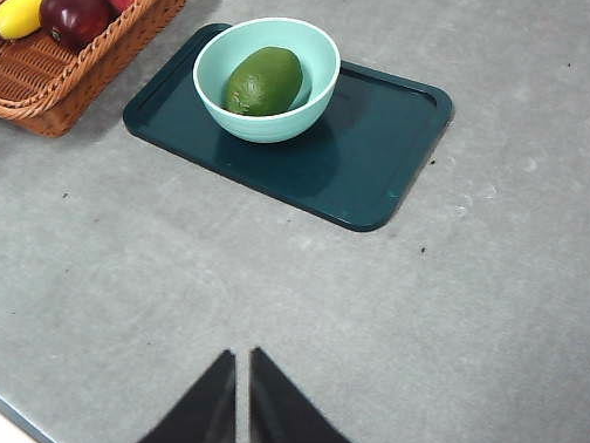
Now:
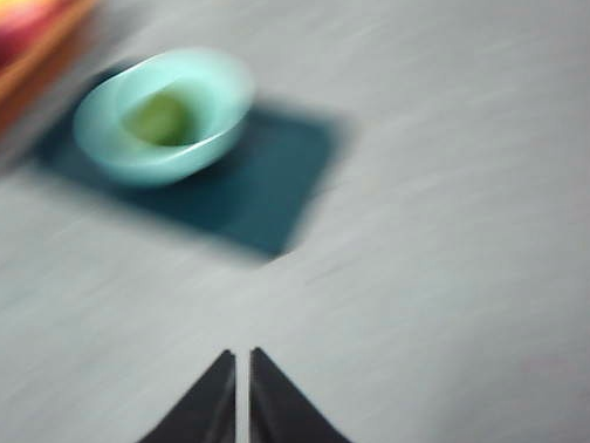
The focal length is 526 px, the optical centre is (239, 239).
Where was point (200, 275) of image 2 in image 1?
[290, 243]
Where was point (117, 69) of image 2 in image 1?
[214, 29]
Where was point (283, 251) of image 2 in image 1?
[379, 225]
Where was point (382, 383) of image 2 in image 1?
[473, 368]
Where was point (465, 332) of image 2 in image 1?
[567, 324]
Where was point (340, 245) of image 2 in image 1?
[436, 223]
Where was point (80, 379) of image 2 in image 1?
[170, 332]
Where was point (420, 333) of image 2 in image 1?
[518, 321]
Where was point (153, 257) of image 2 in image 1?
[244, 221]
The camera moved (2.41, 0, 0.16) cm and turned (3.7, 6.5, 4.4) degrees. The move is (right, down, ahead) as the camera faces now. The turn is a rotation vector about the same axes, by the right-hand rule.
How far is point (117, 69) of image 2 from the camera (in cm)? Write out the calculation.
In image 1: (214, 29)
Lens distortion: small
Corrected for the turn = (214, 29) rotated by (-3.7, -6.5, -4.4) degrees = (140, 70)
Disparity in x = 140 - 117 = 23 px
Pixels from centre = 140 - 239 = -99 px
Depth = (focal length * move right - pixels from centre * move ahead) / disparity = (526 * 2.41 - (-99) * 0.16) / 23 = (1267.66 - (-15.84)) / 23 = 1283.5 / 23 = 55.8 cm
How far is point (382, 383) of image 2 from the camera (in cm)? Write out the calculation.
In image 1: (473, 368)
Lens distortion: small
Corrected for the turn = (473, 368) rotated by (-3.7, -6.5, -4.4) degrees = (418, 382)
Disparity in x = 418 - 382 = 36 px
Pixels from centre = 418 - 239 = 179 px
Depth = (focal length * move right - pixels from centre * move ahead) / disparity = (526 * 2.41 - 179 * 0.16) / 36 = (1267.66 - 28.64) / 36 = 1239.02 / 36 = 34.4 cm
